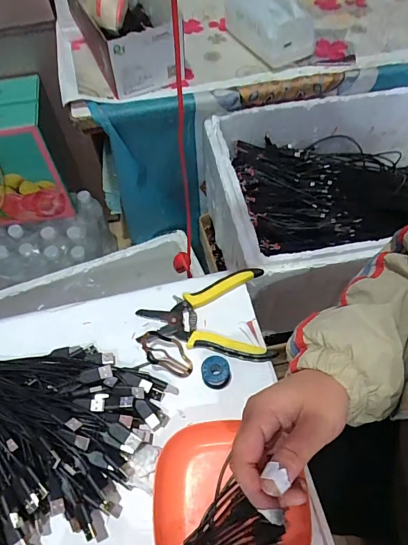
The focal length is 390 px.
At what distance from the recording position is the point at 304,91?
69.5cm

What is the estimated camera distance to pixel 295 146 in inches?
30.46

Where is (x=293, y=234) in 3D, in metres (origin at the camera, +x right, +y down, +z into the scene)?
(0.131, -0.052, 0.576)

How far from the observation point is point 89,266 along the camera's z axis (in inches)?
33.84

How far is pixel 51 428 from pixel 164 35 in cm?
55.6

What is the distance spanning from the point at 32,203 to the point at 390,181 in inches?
28.45

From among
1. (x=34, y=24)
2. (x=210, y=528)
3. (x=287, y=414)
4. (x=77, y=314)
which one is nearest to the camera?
(x=287, y=414)

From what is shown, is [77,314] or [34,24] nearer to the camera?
[77,314]

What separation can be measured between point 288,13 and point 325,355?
0.582m

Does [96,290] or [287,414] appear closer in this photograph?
[287,414]

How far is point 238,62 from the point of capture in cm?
69.9

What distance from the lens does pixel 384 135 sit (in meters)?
0.789

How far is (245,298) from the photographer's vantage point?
0.482 m

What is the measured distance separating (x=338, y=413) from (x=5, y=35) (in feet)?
2.766

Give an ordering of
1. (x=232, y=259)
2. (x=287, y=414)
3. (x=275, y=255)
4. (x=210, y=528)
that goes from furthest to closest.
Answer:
(x=232, y=259)
(x=275, y=255)
(x=210, y=528)
(x=287, y=414)

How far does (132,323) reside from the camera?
0.466 metres

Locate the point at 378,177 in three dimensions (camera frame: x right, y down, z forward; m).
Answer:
(0.304, -0.161, 0.695)

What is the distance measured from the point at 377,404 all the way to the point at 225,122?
54.7 centimetres

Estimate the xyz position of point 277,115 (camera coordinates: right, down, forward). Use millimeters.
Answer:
(130, -268, 714)

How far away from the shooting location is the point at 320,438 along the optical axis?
259 mm

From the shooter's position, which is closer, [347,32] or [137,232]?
[347,32]

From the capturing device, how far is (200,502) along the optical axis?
13.71 inches

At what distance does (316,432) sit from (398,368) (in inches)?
3.60
